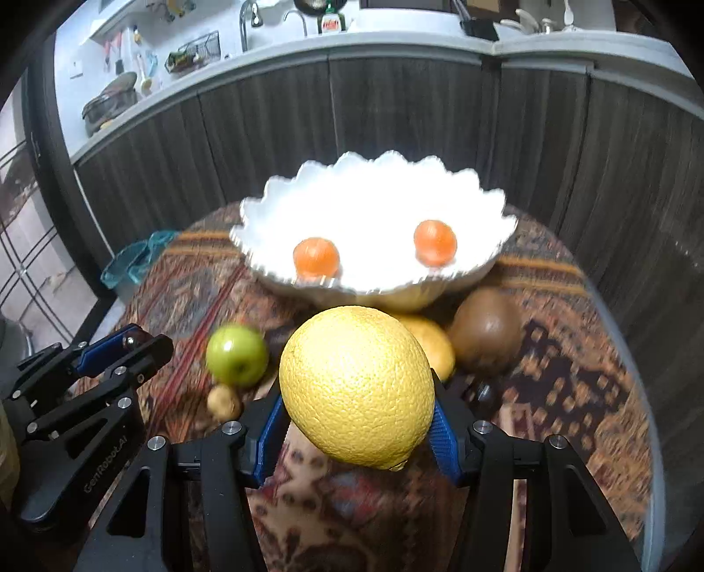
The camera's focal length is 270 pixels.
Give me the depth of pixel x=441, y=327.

about 22.1cm

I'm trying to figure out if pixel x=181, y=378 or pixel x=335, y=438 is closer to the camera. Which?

pixel x=335, y=438

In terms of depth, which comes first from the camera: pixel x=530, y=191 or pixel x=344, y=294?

pixel x=344, y=294

